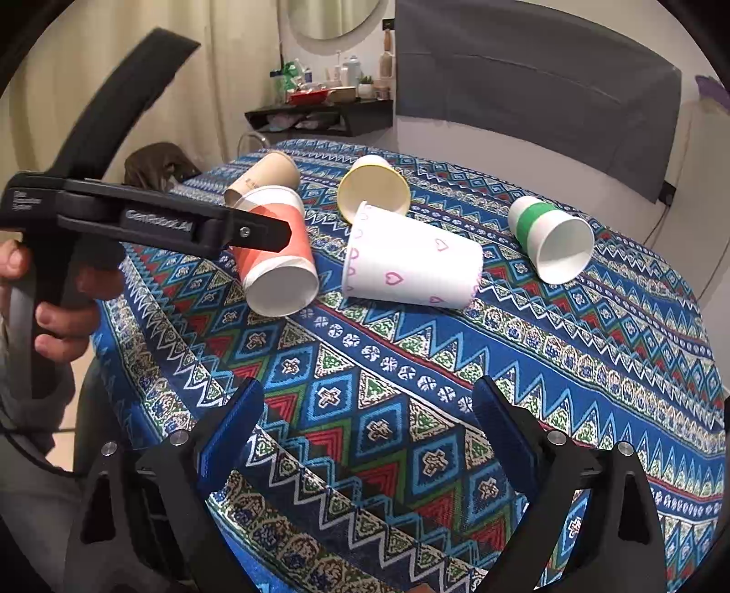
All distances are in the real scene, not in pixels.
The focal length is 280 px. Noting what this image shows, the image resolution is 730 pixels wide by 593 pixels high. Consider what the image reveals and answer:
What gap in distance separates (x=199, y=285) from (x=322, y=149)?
45.0cm

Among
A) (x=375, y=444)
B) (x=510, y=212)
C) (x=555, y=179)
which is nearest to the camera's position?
(x=375, y=444)

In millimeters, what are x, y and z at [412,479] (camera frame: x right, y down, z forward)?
(26, 95, 129)

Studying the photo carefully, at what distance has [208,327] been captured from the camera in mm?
203

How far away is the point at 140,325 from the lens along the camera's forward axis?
20.1cm

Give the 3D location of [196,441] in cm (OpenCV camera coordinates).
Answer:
(-5.1, 4.2, 6.6)

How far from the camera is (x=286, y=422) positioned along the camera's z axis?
0.152 meters

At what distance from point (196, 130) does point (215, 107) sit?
0.135 meters

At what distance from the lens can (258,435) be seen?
145 millimetres

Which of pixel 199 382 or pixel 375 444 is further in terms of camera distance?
pixel 199 382

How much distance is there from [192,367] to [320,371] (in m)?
0.097

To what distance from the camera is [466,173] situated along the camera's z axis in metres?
0.443

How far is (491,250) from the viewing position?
0.904 feet

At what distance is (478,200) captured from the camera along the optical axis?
1.182 feet

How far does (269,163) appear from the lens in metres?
0.313

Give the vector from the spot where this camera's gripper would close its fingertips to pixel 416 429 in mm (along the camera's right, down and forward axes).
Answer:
(30, 37, 20)

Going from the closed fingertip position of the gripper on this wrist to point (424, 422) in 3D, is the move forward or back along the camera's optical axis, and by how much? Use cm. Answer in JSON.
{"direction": "forward", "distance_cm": 2.4}

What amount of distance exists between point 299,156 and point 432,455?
0.586m

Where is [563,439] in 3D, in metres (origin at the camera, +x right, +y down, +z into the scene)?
(0.061, 0.042, 0.062)

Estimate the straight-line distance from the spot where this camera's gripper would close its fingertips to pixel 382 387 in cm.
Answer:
4.6

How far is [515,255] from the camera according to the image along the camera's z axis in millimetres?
269

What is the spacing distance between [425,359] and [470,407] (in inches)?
1.76

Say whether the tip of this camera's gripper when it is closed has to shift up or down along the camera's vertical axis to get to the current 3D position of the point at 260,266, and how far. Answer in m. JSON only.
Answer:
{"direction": "up", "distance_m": 0.060}

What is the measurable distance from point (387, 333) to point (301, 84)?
1.452 m

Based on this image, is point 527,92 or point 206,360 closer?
point 206,360

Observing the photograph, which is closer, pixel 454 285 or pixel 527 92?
pixel 454 285

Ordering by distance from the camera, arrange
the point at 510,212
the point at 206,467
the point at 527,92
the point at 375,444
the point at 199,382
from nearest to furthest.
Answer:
1. the point at 206,467
2. the point at 375,444
3. the point at 199,382
4. the point at 510,212
5. the point at 527,92
